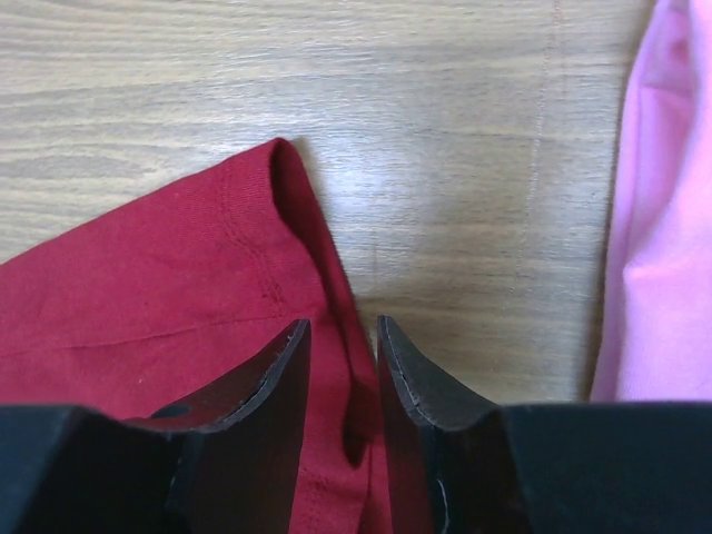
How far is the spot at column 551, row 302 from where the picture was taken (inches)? 5.5 inches
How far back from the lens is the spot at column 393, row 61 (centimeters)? 13.5 centimeters
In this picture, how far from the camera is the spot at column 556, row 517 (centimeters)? 2.9 centimeters
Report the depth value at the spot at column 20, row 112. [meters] 0.187 meters
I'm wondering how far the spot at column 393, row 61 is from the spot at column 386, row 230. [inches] 2.1 inches
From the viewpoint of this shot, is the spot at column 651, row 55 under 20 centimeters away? yep
